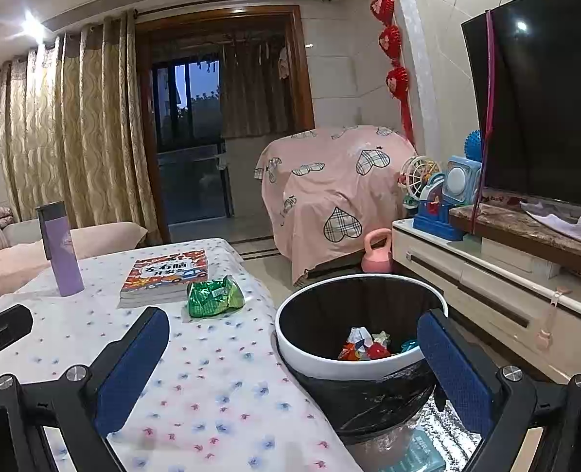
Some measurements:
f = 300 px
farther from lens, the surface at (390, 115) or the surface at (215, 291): The surface at (390, 115).
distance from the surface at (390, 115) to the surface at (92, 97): 2406 mm.
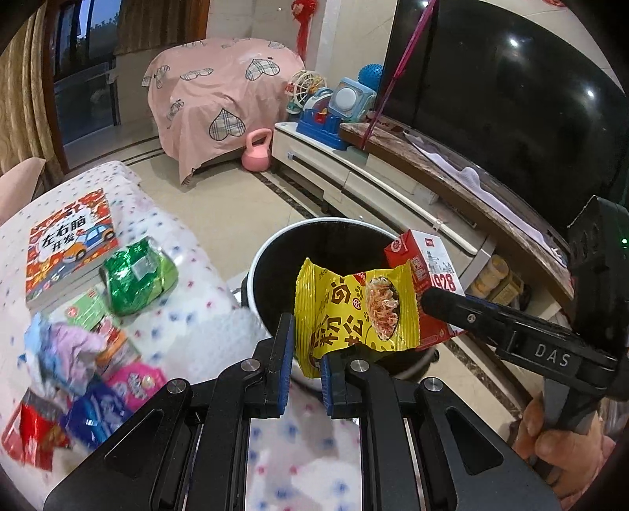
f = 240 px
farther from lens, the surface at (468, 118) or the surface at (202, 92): The surface at (202, 92).
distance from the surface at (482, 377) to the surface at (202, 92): 1901 mm.
